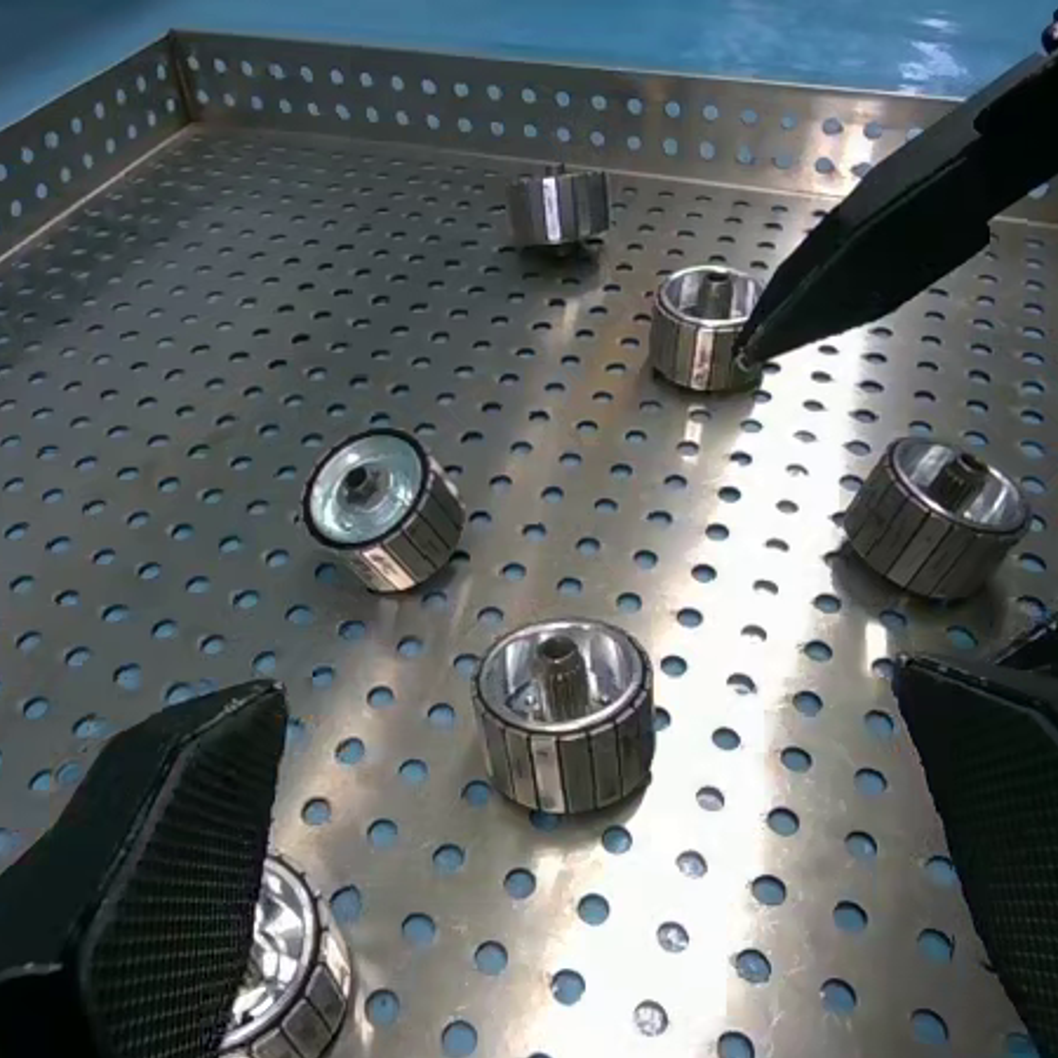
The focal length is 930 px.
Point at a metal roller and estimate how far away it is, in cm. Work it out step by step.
Position in the image: (936, 516)
Edges: (869, 475), (1000, 562)
Size in pixels = sqrt((1000 - 869)**2 + (562 - 475)**2) = 157 px
Physical size ~ 3.6 cm
Distance = focal length * physical size / size in pixels = 930 * 3.6 / 157 = 21.3 cm
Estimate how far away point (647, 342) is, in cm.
30.0
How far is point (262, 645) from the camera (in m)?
0.223
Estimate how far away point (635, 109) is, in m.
0.373
